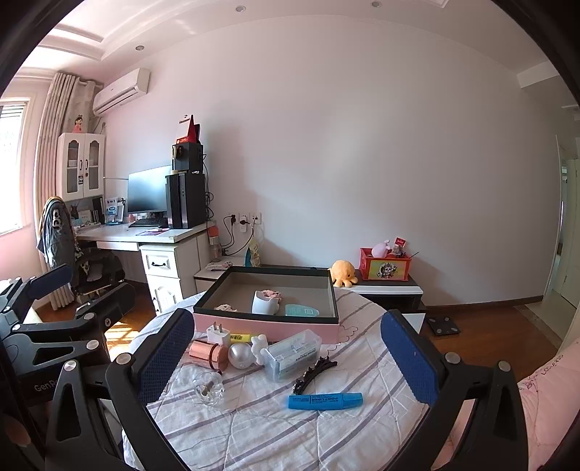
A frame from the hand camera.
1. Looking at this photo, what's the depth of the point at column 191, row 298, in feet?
1.8ft.
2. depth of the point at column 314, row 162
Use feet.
4.8ft.
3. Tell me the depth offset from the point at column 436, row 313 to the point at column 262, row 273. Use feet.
-3.1ft.
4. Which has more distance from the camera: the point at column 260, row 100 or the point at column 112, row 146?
The point at column 112, row 146.
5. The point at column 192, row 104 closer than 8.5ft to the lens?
Yes.
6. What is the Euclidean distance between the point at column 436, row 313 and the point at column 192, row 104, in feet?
9.0ft.
